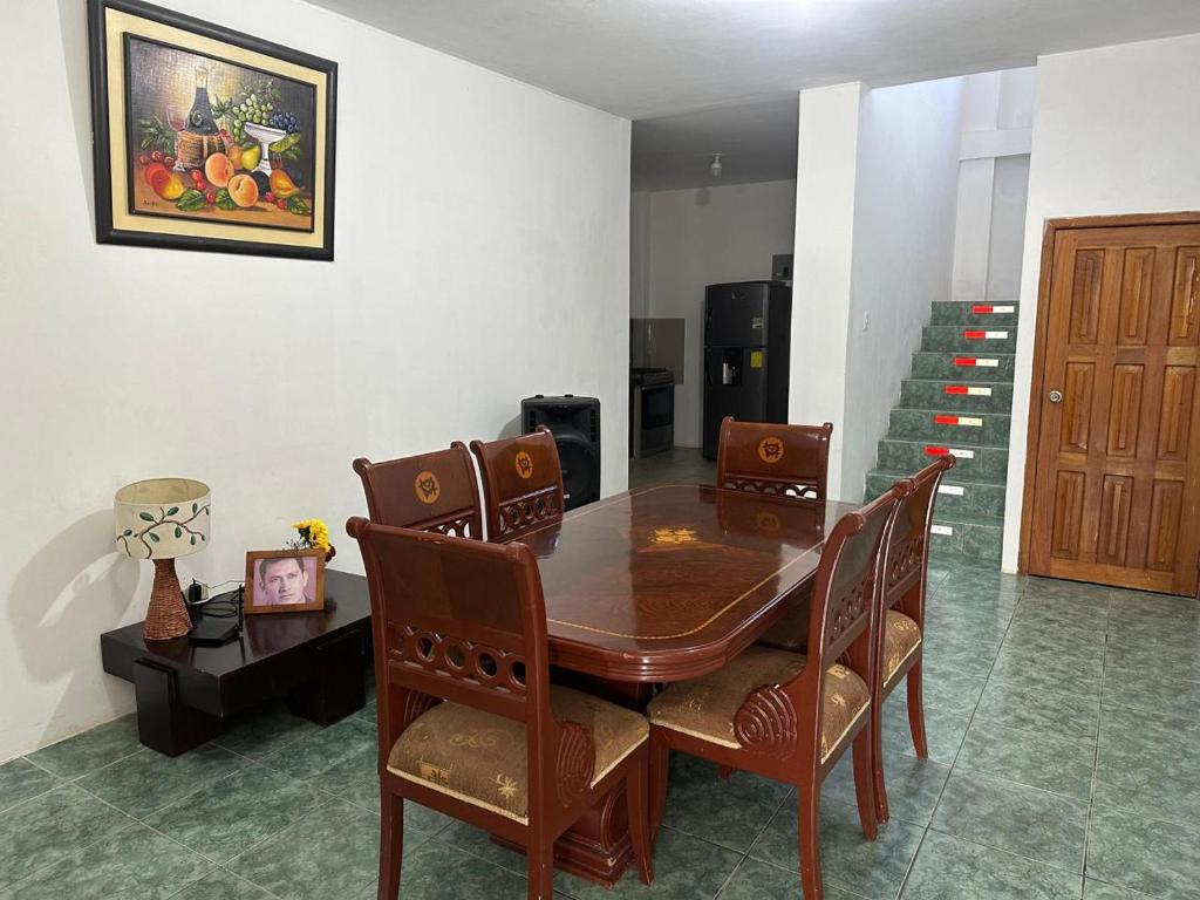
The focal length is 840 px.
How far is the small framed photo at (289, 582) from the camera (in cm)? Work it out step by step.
Endpoints: (244, 581), (325, 581)
Physical size ≈ 28.1 cm
Size in the image = 325 - 244 = 81 px
Depth = focal length * physical size / size in the image = 840 * 28.1 / 81 = 291.4 cm
